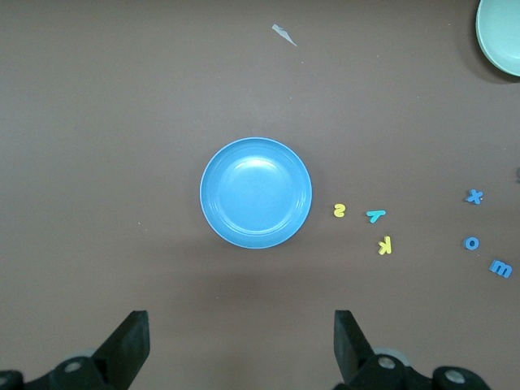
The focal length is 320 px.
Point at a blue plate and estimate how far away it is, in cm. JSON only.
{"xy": [255, 183], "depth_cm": 57.2}
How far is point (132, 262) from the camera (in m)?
0.590
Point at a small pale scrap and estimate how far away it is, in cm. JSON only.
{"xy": [277, 28], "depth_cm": 55.6}
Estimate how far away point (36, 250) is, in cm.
58.6
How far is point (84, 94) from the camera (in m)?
0.562
